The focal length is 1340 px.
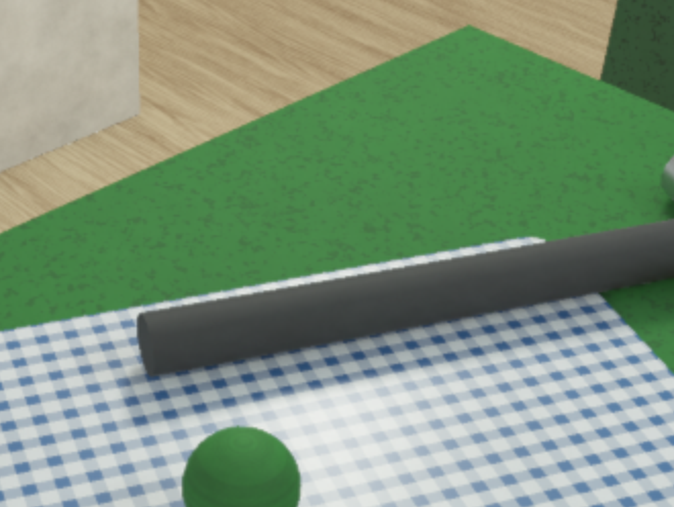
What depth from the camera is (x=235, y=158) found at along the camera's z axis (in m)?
0.654

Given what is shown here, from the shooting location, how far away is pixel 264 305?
0.515 metres

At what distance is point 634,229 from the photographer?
57.8 cm

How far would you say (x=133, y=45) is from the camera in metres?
1.940

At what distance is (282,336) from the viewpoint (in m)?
0.516

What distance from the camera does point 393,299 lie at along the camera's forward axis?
0.531 metres

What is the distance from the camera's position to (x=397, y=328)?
0.538 meters

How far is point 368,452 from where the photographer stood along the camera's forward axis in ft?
1.597
